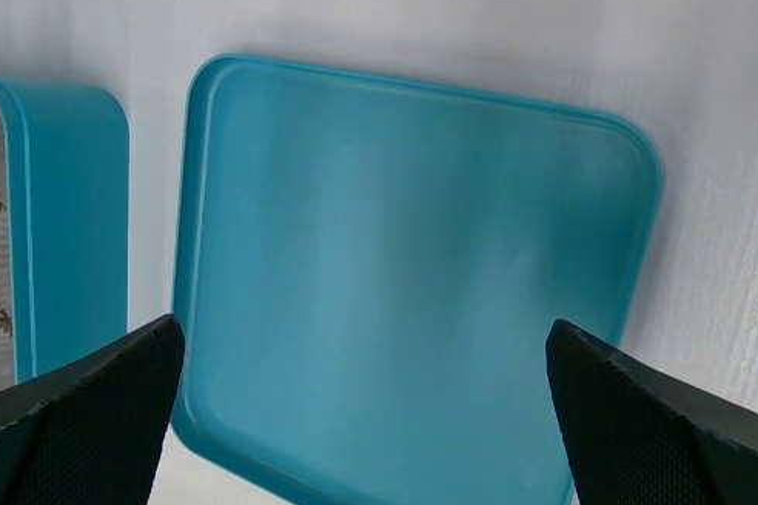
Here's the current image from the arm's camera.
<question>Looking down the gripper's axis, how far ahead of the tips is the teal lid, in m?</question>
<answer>0.055 m</answer>
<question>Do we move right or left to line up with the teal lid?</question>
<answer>Right</answer>
